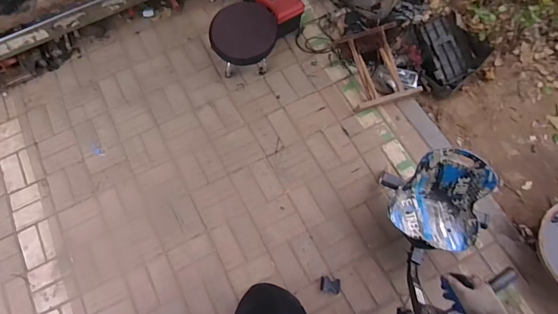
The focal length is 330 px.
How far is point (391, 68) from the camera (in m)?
1.54
